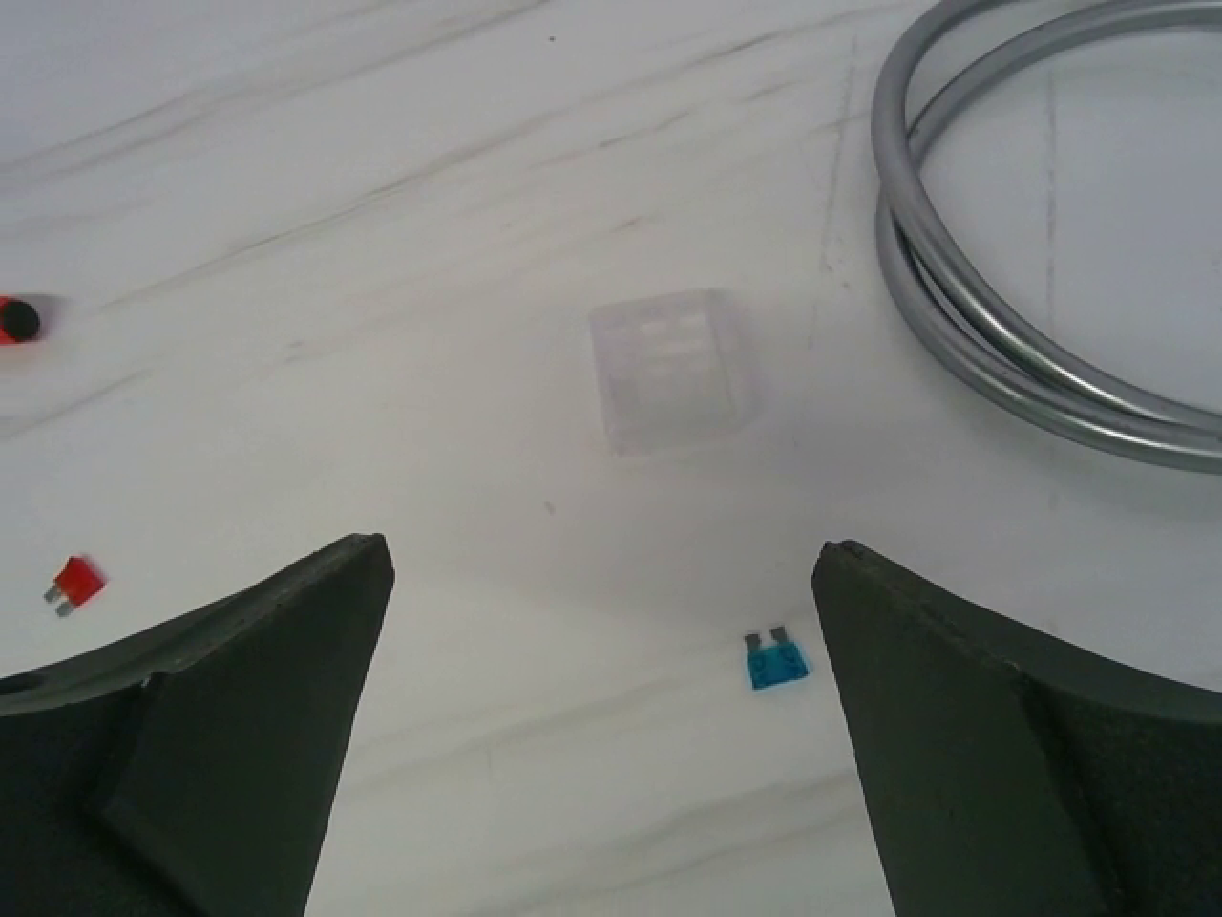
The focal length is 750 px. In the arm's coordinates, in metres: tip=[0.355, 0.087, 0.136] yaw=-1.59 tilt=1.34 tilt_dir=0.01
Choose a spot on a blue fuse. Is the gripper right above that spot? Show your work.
Blue fuse: at (778, 663)
Going straight down, the gripper lands at: (641, 676)
Offset right in the picture ≈ 0.047 m
Offset up in the picture ≈ 0.003 m
Picture right, in the arm's axes = (cos(yaw), sin(yaw)) = (cos(-1.59), sin(-1.59)) = (-0.019, -1.000)
Picture up, in the arm's axes = (-sin(yaw), cos(yaw)) = (1.000, -0.019)
Move = offset right × picture right + offset up × picture up = 0.047 × (-0.019, -1.000) + 0.003 × (1.000, -0.019) = (0.002, -0.047) m
Target = tip + move = (0.355, 0.087) + (0.002, -0.047) = (0.357, 0.040) m
Distance to move = √(0.002² + (-0.047)²) = 0.047 m
Lined up (within 0.02 m)? 0.047 ≥ 0.02, so no
